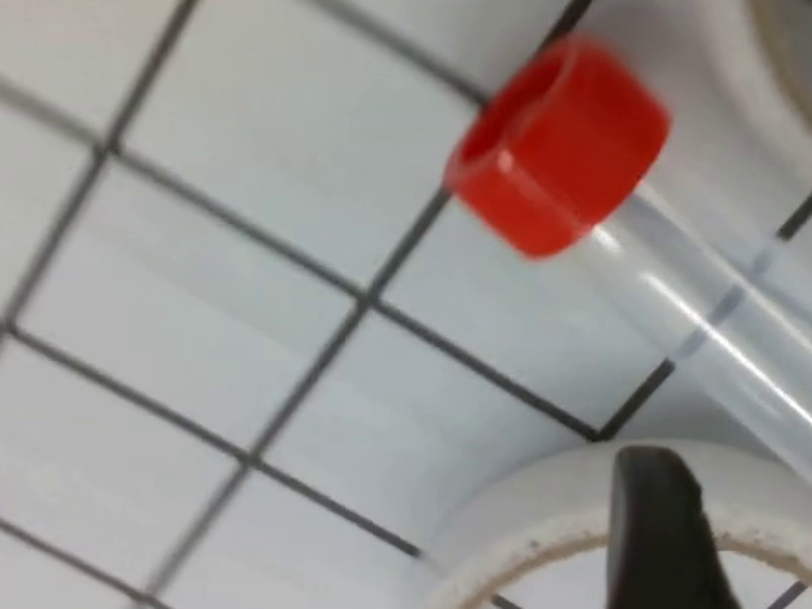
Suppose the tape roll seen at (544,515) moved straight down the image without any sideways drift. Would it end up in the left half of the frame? no
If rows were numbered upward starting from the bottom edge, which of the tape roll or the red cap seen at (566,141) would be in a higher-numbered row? the red cap
